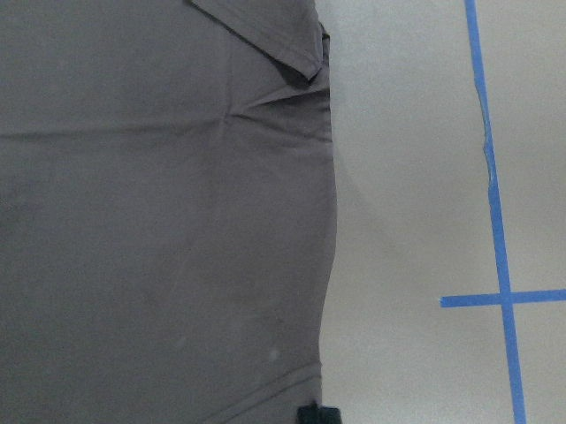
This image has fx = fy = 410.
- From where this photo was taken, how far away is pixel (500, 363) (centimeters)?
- Looks like 36.4 centimeters.
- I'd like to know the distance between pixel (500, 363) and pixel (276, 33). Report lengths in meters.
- About 0.368 meters.
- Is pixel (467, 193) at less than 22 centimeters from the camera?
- No
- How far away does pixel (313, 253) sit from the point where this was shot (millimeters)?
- Approximately 378 millimeters.
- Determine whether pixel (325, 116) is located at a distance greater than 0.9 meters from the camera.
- No
